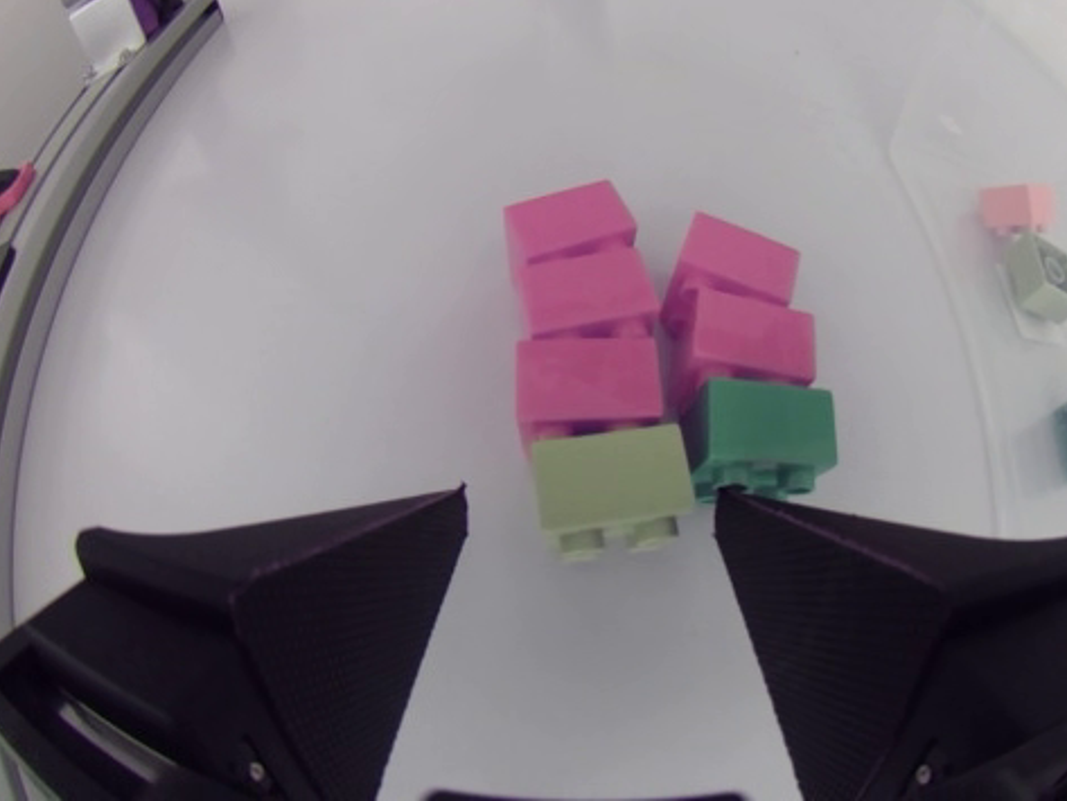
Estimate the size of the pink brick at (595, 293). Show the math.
Physical size ≈ 3.1 cm
Edge pixels: (522, 297), (653, 291)
Size in the image = √((653 - 522)² + (297 - 291)²) = 131 px
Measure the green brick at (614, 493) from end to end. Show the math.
Physical size ≈ 3.1 cm
Edge pixels: (539, 503), (691, 483)
Size in the image = √((691 - 539)² + (503 - 483)²) = 153 px
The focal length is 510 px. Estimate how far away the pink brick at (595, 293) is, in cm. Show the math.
Depth = focal length × physical size / size in the image = 510 × 3.1 / 131 = 12.1 cm
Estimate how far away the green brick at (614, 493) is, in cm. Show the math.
Depth = focal length × physical size / size in the image = 510 × 3.1 / 153 = 10.3 cm
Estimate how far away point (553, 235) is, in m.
0.13
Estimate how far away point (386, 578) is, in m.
0.07
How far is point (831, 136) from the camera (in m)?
0.21
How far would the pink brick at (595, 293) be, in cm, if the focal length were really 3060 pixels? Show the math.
Depth = focal length × physical size / size in the image = 3060 × 3.1 / 131 = 72.4 cm
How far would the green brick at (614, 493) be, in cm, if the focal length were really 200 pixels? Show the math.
Depth = focal length × physical size / size in the image = 200 × 3.1 / 153 = 4.1 cm
